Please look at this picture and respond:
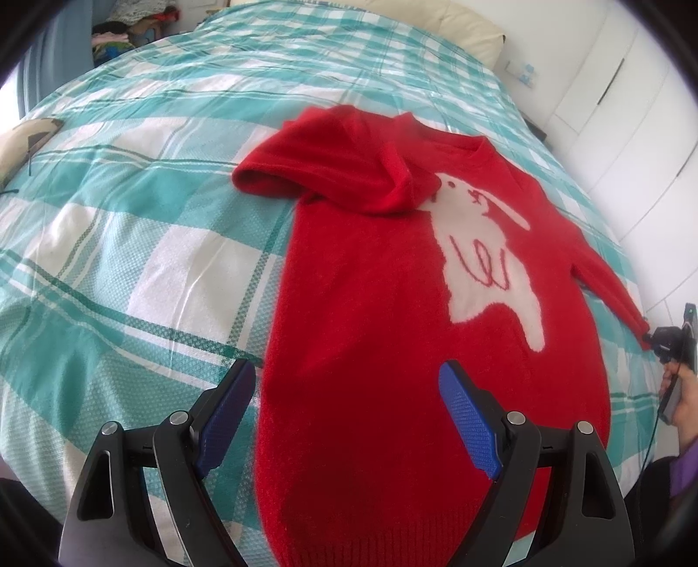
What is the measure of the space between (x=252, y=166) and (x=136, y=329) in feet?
0.477

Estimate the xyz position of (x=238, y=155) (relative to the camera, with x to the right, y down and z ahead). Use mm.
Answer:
(-107, -134, 229)

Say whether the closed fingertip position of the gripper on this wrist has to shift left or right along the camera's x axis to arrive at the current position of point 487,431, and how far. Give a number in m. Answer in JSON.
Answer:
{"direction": "right", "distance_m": 0.044}

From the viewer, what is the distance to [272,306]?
160 millimetres

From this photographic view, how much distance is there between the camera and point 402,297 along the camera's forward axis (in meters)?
0.175

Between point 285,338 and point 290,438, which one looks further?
point 285,338

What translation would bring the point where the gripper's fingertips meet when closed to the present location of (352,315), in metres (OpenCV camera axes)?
(0.004, -0.019, 0.030)

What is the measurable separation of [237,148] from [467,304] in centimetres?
25.9

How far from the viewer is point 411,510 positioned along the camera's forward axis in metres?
0.102

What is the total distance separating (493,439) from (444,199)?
25.0cm

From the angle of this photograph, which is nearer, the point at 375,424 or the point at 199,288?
the point at 375,424

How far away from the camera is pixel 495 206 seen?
0.279 meters

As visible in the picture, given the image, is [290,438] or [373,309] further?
[373,309]

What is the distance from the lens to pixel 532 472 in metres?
0.045

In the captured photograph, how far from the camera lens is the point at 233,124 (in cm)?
24.7

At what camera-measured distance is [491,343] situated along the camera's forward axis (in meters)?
0.171

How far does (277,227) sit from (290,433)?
145mm

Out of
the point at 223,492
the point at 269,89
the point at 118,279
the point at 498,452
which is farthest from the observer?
the point at 269,89

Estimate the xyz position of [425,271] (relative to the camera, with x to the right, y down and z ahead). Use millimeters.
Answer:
(59, -14, 192)

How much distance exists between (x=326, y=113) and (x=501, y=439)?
28.7 cm

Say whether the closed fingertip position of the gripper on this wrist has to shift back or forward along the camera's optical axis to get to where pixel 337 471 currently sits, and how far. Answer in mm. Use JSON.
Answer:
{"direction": "back", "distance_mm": 21}

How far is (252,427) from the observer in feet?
0.386

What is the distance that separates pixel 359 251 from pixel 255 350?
0.324 feet

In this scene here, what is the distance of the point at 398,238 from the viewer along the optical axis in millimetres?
206

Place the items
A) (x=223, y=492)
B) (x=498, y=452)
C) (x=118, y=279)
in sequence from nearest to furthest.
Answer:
(x=498, y=452)
(x=223, y=492)
(x=118, y=279)

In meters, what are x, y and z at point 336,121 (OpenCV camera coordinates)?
(-0.009, -0.171, 0.234)

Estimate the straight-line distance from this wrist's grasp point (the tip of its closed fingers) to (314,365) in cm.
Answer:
2.0
